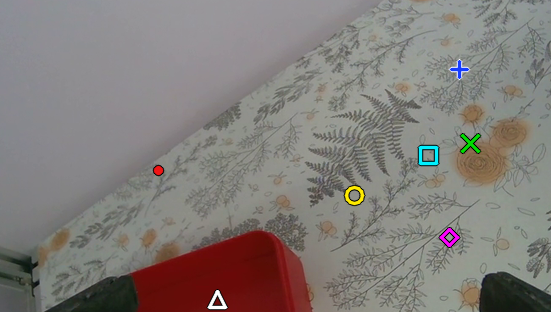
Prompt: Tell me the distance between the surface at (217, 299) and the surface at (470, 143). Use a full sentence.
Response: The actual distance between the surface at (217, 299) and the surface at (470, 143) is close to 28.2 cm.

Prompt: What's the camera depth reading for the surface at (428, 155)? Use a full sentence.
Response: Measured from the camera, the surface at (428, 155) is 34.6 cm away.

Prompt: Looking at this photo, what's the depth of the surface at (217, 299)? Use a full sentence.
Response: The surface at (217, 299) lies at roughly 35.1 cm from the camera.

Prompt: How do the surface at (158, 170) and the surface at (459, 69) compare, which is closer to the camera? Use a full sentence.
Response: Of the surface at (158, 170) and the surface at (459, 69), nearest the camera position is the surface at (459, 69).

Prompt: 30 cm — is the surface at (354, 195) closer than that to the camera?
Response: No.

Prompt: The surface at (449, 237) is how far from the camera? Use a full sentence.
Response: From the viewpoint of this photo, the surface at (449, 237) is 29.9 cm away.

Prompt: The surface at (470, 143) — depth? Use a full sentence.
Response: Relative to the camera, the surface at (470, 143) sits at a depth of 33.5 cm.

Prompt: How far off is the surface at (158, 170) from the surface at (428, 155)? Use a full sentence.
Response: The distance of the surface at (428, 155) from the surface at (158, 170) is about 32.7 cm.

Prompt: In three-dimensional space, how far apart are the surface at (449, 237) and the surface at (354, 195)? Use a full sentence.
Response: The distance of the surface at (449, 237) from the surface at (354, 195) is about 9.4 cm.

